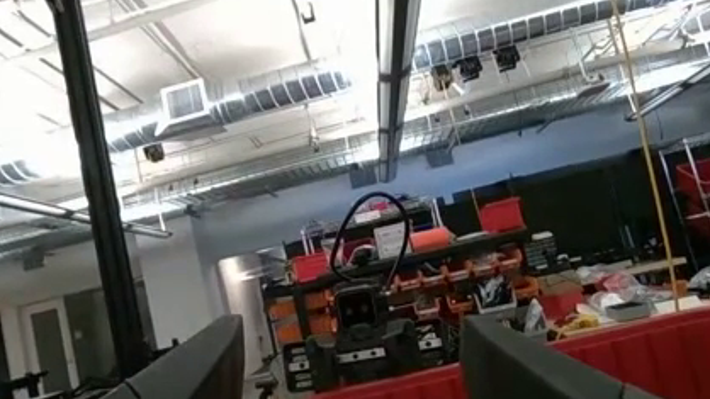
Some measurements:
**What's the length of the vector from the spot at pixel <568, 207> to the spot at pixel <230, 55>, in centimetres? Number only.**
315

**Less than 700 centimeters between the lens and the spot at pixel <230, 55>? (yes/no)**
yes

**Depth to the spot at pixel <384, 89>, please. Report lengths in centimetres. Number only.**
356

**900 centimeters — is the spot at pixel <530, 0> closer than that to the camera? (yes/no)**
yes

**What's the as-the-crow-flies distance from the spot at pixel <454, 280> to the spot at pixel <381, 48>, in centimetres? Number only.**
137

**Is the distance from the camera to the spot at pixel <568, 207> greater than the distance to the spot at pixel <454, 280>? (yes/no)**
yes

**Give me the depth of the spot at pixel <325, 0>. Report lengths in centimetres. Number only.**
379

